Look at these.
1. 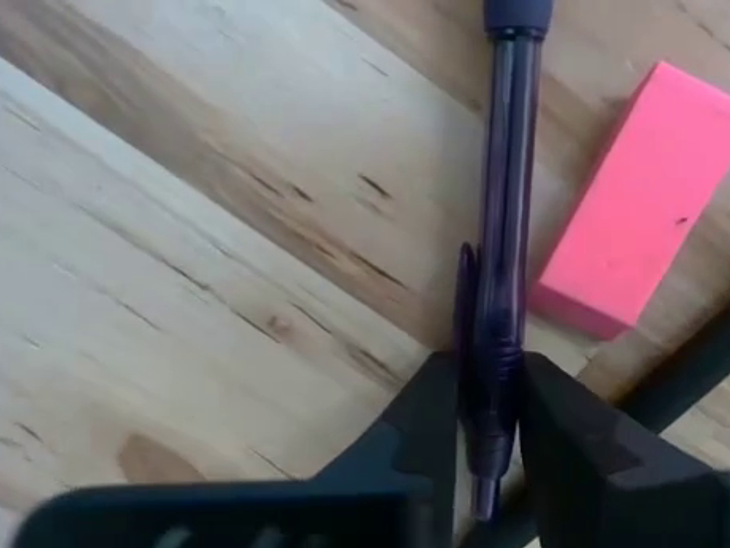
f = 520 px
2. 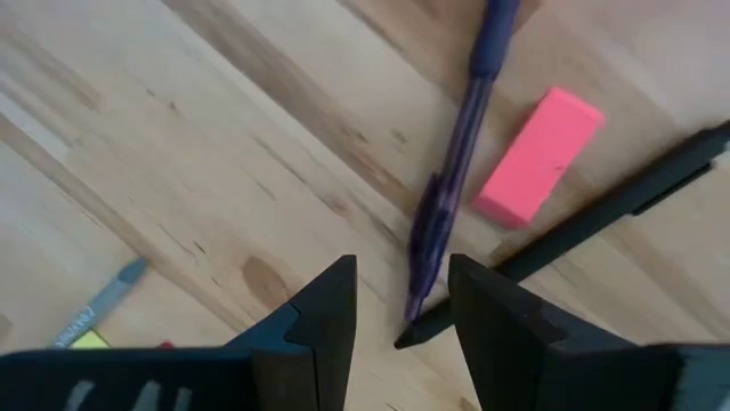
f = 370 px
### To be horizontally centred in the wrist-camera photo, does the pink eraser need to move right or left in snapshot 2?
left

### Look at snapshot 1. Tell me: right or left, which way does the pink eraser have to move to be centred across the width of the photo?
left

